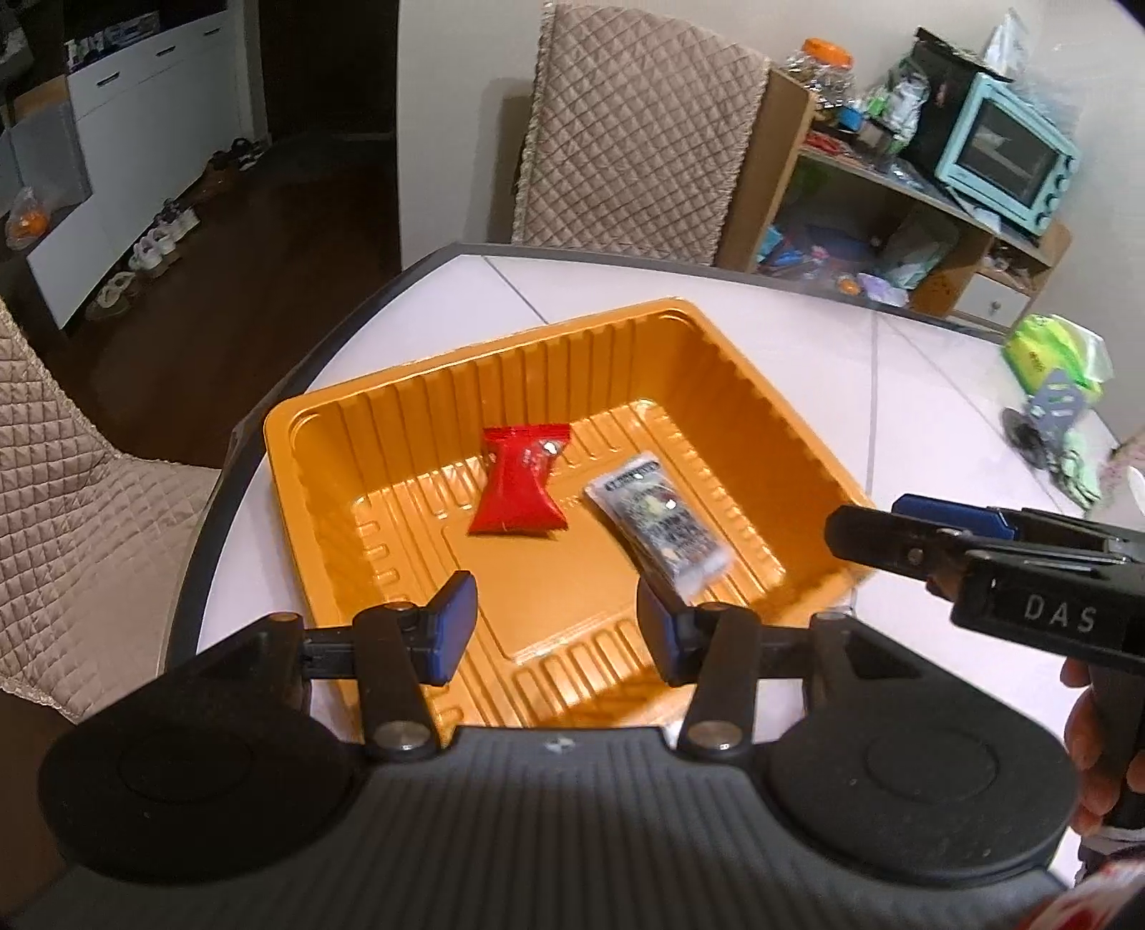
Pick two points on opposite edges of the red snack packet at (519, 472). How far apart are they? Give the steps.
Real size: about 6.0 cm
Endpoints: (517, 532), (521, 426)
Size in the image = sqrt((521 - 517)^2 + (532 - 426)^2) = 106 px
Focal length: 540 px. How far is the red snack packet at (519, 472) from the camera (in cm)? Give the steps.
Distance from the camera = focal length * real size / size in the image = 540 * 6.0 / 106 = 30.6 cm
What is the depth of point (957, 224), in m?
0.92
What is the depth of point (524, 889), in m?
0.04
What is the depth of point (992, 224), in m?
0.84
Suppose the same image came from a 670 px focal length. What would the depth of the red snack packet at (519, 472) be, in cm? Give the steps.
Distance from the camera = focal length * real size / size in the image = 670 * 6.0 / 106 = 37.9 cm
